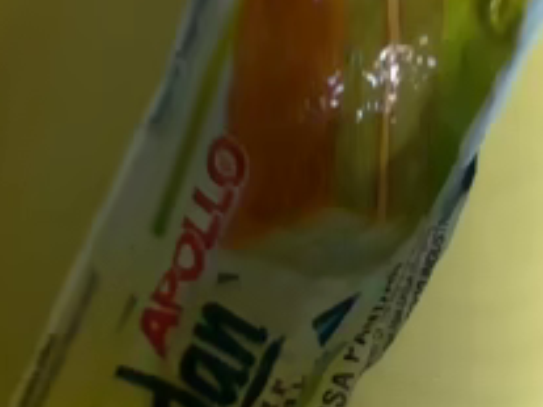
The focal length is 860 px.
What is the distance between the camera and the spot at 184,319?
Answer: That's 122 mm.
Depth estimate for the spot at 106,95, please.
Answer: Estimated at 127 mm.
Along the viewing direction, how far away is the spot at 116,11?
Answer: About 125 mm.
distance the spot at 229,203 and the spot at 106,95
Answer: It comes to 25 mm.
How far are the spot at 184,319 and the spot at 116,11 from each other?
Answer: My estimate is 46 mm.
